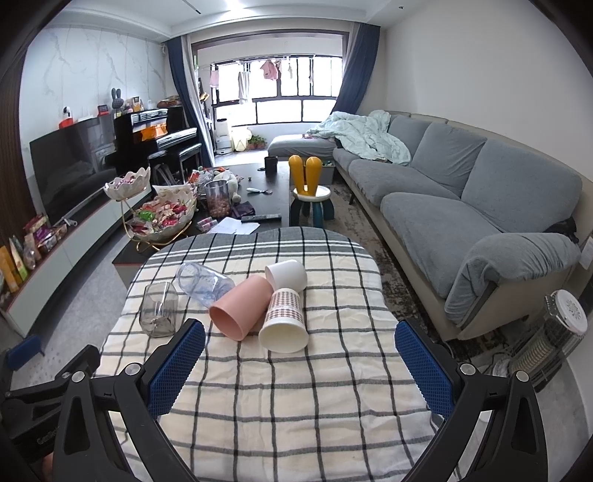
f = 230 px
Checking: how far is the grey sofa @ (464, 207) from my camera right now? -> 101 cm
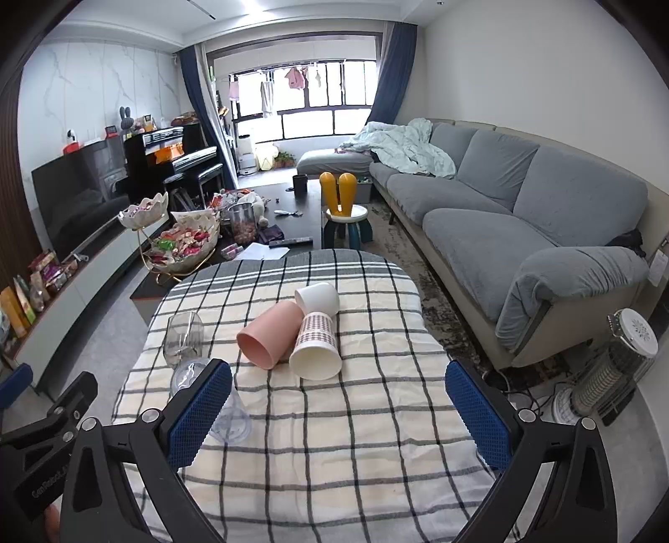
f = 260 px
Checking: how far is the paper cup @ (317, 347) from my camera right now? -> 33 cm
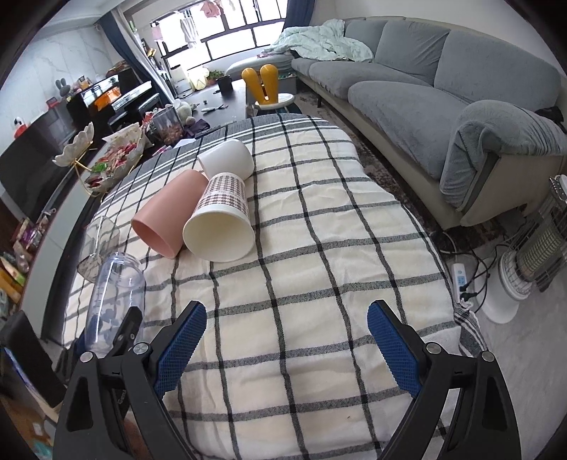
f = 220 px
Checking: how far is the spot at (242, 353) from my camera right now? -> 17 cm
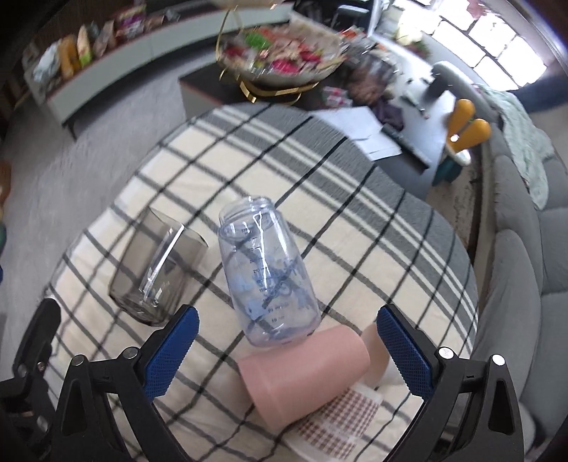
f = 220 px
Checking: how far is the pink cup @ (305, 373) from my camera right now? -> 15 cm
